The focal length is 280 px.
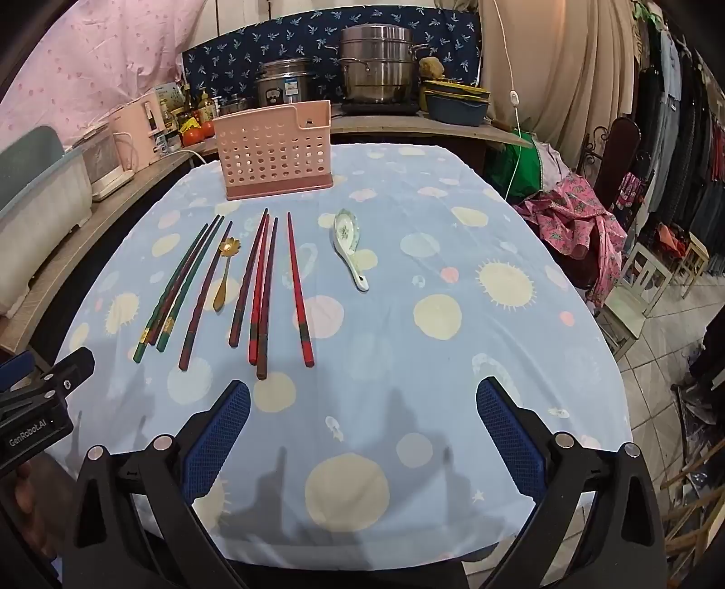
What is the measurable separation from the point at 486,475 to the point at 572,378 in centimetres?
12.3

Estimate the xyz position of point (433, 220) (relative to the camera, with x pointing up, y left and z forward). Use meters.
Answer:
(0.111, -0.092, 0.353)

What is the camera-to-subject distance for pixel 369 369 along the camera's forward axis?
0.211 meters

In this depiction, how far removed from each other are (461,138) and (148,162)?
1.037 metres

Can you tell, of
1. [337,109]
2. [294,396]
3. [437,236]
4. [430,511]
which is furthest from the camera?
[337,109]

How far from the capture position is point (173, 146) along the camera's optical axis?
0.778m

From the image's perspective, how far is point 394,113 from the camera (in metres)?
0.836

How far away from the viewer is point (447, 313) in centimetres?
24.7

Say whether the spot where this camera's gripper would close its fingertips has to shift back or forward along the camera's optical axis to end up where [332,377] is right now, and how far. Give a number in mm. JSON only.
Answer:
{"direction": "forward", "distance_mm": 77}

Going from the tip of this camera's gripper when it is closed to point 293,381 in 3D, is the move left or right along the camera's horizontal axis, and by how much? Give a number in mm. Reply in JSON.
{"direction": "left", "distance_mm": 55}

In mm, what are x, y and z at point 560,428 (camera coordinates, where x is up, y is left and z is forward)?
(-98, -155, 166)

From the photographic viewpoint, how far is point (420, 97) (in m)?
0.899

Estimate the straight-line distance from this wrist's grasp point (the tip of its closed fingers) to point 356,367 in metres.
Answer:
0.085

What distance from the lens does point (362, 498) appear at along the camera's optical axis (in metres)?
0.144

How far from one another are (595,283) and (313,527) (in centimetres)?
105.1

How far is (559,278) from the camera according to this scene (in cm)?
28.2

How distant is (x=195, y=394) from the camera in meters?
0.192

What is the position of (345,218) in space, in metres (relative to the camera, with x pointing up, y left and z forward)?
(0.102, 0.023, 0.323)

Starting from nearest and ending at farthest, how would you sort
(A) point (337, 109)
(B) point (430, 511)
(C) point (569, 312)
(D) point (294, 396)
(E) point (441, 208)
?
(B) point (430, 511), (D) point (294, 396), (C) point (569, 312), (E) point (441, 208), (A) point (337, 109)

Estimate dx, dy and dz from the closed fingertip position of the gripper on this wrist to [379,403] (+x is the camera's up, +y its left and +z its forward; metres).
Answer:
(-0.034, -0.009, 0.061)

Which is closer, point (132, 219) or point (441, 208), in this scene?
point (441, 208)

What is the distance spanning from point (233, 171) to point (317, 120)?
0.164 m

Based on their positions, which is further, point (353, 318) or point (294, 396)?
point (353, 318)

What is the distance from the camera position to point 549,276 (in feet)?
0.929

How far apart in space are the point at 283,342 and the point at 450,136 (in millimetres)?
873

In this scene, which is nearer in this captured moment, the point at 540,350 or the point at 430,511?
the point at 430,511
